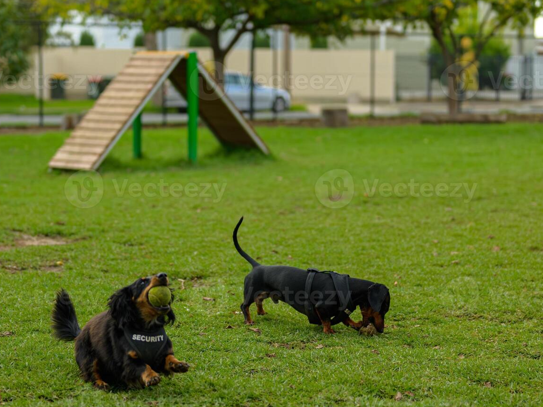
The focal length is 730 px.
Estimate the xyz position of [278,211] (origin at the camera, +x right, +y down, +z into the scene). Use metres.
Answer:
(0.10, 0.10, 9.73)

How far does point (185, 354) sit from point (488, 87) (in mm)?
38334

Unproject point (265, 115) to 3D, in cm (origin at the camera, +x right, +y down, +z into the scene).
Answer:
(-22, -303, 2526)

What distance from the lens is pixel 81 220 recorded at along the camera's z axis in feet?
28.8

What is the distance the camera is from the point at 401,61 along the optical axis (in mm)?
39251

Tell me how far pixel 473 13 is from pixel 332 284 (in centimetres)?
2676

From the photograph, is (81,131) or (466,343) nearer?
(466,343)

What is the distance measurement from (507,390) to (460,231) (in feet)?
14.6

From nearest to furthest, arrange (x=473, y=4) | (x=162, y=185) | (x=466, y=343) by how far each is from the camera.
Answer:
(x=466, y=343)
(x=162, y=185)
(x=473, y=4)

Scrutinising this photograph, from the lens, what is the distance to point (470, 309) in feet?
19.5

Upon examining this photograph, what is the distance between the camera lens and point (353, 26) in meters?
24.2

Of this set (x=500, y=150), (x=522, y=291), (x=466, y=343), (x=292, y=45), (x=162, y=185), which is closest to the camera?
(x=466, y=343)

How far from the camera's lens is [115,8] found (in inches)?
834

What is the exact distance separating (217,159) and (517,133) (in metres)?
8.52

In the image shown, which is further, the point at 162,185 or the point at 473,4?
the point at 473,4

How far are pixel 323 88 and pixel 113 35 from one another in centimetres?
1107

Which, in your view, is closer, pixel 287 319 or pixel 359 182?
pixel 287 319

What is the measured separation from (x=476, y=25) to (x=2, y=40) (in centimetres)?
2879

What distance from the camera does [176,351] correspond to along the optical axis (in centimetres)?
486

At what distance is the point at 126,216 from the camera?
9152mm

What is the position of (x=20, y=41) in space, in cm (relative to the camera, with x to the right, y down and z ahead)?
(-633, -409, 1826)

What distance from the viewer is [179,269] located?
22.6 feet

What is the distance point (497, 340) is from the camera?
5.25 m
